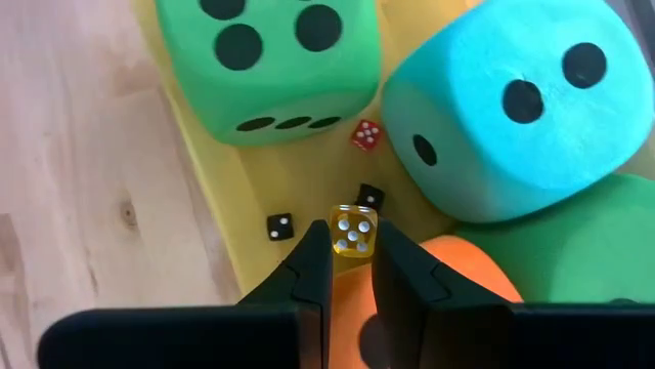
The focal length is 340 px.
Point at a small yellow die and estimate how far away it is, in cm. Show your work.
Pixel: (353, 219)
Endpoints: (353, 205), (353, 257)
Size in the image = 257 − 205 = 52 px
Real size ≈ 1.7 cm
Depth = focal length × real size / size in the image = 340 × 1.7 / 52 = 11.1 cm
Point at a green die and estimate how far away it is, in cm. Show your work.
Pixel: (276, 57)
Endpoints: (175, 72), (380, 72)
Size in the image = 380 − 175 = 205 px
Real size ≈ 7.6 cm
Depth = focal length × real size / size in the image = 340 × 7.6 / 205 = 12.6 cm
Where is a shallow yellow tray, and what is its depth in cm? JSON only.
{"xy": [299, 177], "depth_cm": 19.6}
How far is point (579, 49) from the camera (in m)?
0.122
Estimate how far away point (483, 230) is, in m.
0.147
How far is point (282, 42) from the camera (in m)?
0.116
